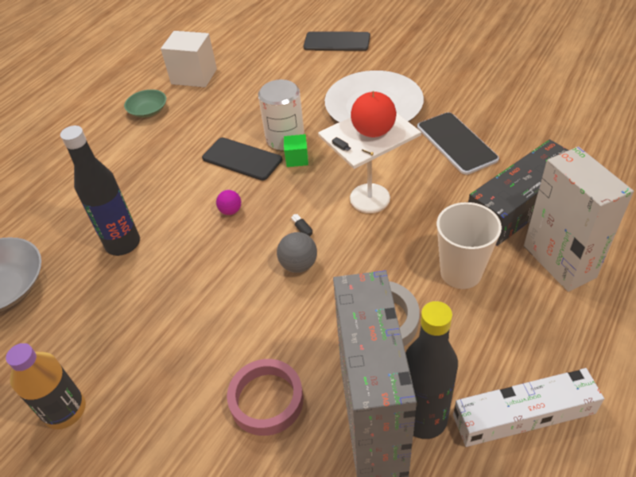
Query: Find how much deeper point x=353, y=43 is than the can seen at x=281, y=111 in this image. Measure in centimetres. Just the number.
Result: 28.2
Query: camera to the plug seen at x=302, y=225 distance pls
Measure in centimetres. Just the number.
Result: 101.1
Query: Between point x=564, y=404 and the bottle seen at x=100, y=195, which is further from where the shot was taken?
Result: bottle seen at x=100, y=195
